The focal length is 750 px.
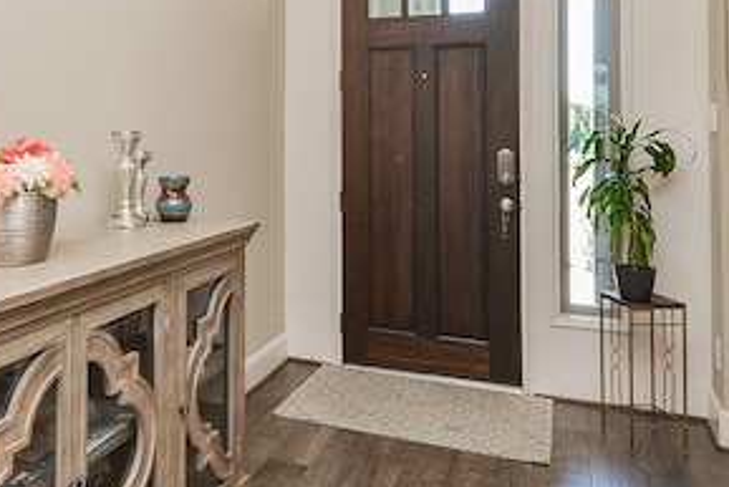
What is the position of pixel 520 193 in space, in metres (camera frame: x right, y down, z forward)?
(0.69, -0.25, 3.71)

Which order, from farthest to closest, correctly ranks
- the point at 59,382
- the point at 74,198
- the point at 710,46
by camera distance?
the point at 710,46
the point at 74,198
the point at 59,382

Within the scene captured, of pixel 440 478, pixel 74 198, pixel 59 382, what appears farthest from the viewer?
pixel 440 478

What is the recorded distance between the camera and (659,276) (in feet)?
12.0

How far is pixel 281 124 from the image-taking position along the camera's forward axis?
3.87 m

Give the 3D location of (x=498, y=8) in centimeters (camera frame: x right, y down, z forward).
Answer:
(60, -111, 362)

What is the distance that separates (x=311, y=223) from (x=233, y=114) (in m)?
0.88

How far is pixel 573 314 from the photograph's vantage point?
3858 mm

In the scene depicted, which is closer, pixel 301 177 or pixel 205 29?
pixel 205 29

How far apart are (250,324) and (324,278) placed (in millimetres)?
543

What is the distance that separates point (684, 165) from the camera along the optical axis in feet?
11.7

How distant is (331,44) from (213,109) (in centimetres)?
99

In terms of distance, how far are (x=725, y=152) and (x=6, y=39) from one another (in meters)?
2.67

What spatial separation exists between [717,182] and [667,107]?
0.41 meters

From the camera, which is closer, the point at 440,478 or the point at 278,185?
the point at 440,478

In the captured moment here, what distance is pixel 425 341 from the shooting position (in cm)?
392

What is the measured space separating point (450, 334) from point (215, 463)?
188 centimetres

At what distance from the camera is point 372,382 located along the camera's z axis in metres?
3.81

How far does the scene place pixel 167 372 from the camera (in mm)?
1872

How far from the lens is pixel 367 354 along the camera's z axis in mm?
3998

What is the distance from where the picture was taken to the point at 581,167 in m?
3.34

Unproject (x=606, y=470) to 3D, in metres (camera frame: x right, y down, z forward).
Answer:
(0.82, 0.78, 3.06)

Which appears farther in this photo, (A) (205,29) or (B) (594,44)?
(B) (594,44)
